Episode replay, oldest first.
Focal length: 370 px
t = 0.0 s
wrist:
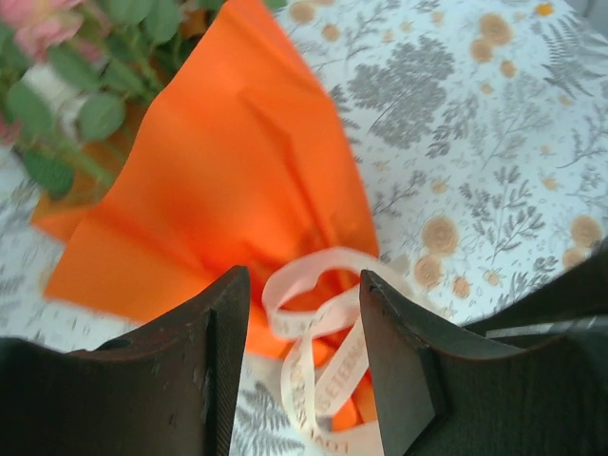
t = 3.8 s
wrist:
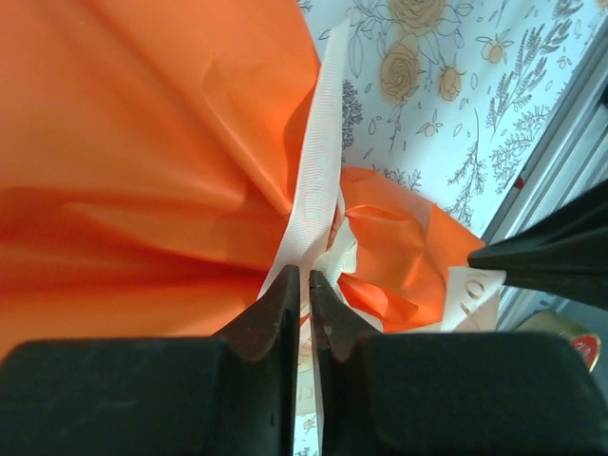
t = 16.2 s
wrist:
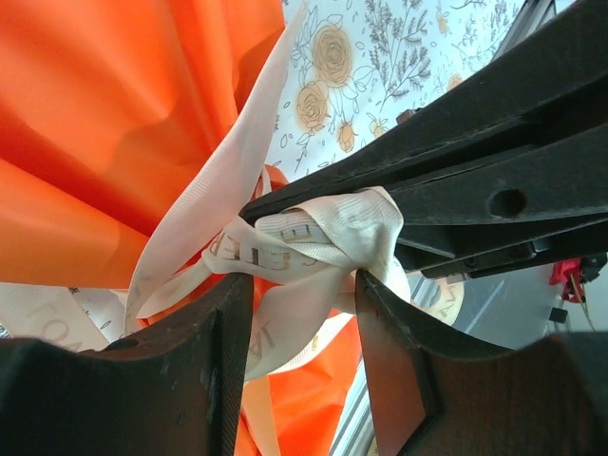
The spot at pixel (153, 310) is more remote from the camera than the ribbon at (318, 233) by 3.5 centimeters.
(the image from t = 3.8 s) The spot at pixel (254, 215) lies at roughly 17.6 centimeters from the camera.
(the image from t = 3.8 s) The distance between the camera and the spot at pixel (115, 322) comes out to 15.5 centimeters.
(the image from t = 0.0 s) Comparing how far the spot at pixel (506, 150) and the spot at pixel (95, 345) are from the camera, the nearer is the spot at pixel (95, 345).
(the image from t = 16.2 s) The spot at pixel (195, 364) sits 7.3 centimeters from the camera.
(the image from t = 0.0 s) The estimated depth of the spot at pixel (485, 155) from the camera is 41.2 centimeters.
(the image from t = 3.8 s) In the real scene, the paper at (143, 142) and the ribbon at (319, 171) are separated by 7.3 centimeters, point to point.
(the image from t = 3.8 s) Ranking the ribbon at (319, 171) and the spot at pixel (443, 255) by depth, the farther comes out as the spot at pixel (443, 255).
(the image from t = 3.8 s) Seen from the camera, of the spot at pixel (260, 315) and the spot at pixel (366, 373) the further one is the spot at pixel (260, 315).
